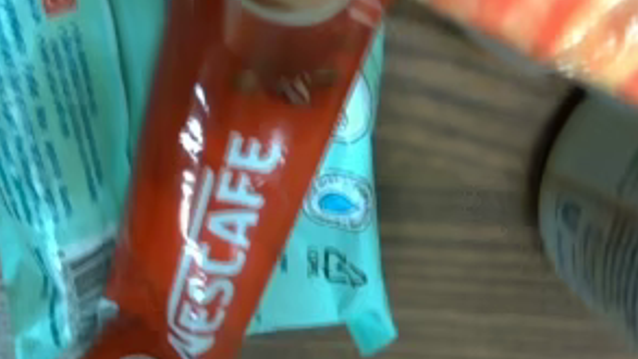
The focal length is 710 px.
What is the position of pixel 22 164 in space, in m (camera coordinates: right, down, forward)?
(-0.050, -0.003, 0.113)

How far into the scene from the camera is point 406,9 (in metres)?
0.141

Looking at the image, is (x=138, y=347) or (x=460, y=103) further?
(x=460, y=103)

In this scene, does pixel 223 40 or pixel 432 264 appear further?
pixel 432 264

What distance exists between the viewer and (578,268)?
0.150 m

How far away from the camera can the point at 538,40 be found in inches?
4.95

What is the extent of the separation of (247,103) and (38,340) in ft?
0.230

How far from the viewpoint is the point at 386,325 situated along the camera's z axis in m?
0.150

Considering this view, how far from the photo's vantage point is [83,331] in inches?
5.26

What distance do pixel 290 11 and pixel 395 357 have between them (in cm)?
10.6

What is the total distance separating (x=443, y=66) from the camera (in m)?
0.148

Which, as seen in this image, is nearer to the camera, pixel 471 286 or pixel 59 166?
pixel 59 166

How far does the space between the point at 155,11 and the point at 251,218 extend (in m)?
0.035

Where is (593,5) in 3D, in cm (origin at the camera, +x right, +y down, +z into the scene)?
(4.2, -2.7, 12.4)

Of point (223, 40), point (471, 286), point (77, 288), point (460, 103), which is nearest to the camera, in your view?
point (223, 40)

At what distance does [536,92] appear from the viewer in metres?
0.155

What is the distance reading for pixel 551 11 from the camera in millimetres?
124

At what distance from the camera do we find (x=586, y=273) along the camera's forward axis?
0.147 metres

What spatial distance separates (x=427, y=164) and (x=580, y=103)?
32mm

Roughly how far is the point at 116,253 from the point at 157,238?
0.013 metres

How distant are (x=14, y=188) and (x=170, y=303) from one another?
34mm

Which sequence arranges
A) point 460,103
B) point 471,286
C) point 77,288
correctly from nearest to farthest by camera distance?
point 77,288, point 460,103, point 471,286

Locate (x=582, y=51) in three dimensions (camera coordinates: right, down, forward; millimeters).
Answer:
(42, -21, 128)
